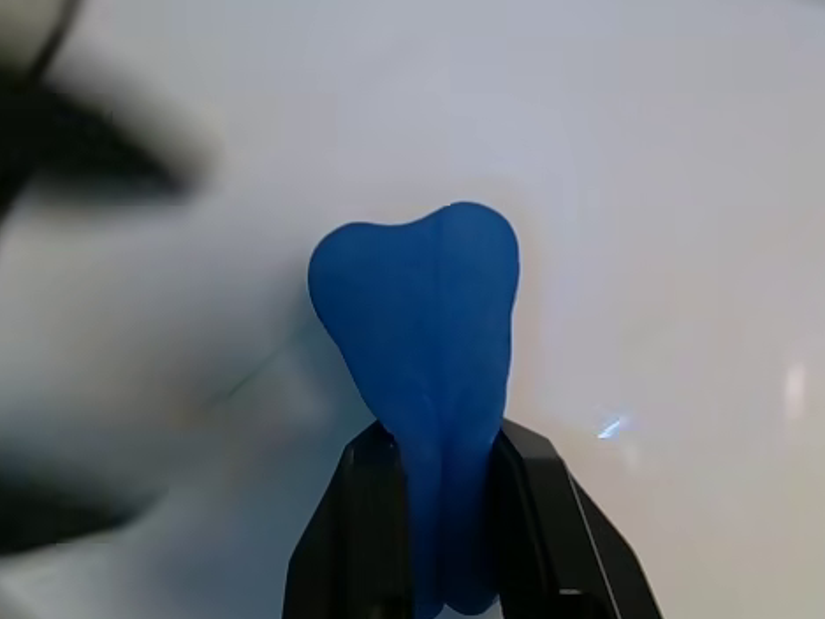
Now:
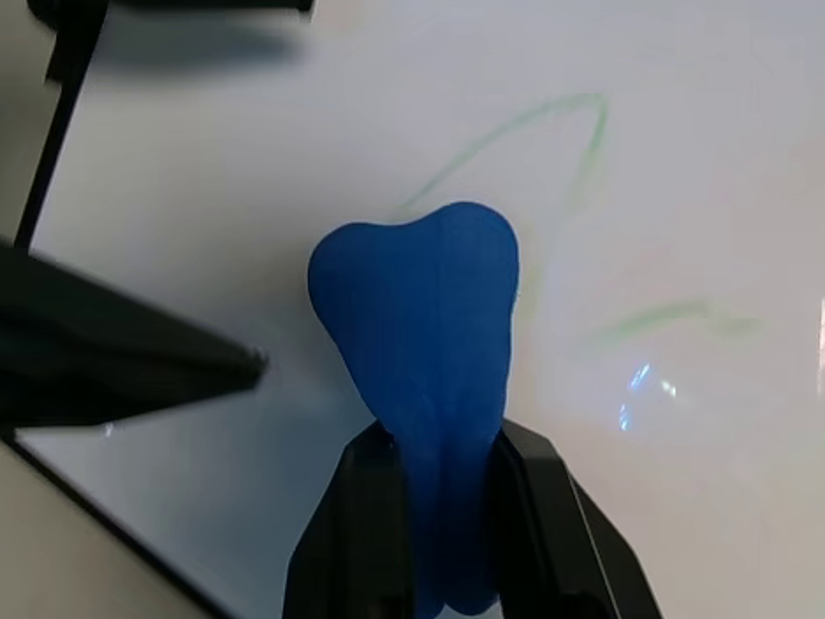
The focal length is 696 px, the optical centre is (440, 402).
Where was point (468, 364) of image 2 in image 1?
moved
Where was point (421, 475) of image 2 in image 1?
moved
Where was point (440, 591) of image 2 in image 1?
on the gripper
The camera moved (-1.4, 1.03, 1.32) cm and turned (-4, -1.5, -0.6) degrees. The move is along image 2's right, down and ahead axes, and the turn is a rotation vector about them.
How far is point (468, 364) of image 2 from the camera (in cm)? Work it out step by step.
Same point in image 1: it moved, so can't triangulate
Estimated depth: about 11.8 cm
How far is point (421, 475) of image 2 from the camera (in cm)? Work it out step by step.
Same point in image 1: it moved, so can't triangulate
Estimated depth: about 11.9 cm
